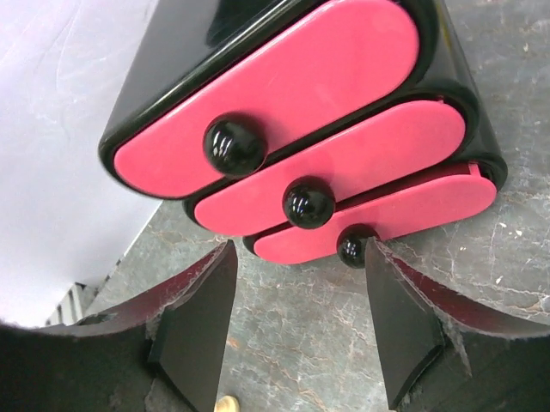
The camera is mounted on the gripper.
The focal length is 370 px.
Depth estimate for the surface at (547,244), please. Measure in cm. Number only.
20.2
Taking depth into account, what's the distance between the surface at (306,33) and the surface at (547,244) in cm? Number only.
18.1
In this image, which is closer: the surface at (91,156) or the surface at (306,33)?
surface at (306,33)
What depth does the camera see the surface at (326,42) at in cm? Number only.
14.3
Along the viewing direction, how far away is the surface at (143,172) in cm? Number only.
22.3
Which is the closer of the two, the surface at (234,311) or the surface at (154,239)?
surface at (234,311)
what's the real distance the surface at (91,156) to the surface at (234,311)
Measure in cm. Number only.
35.4
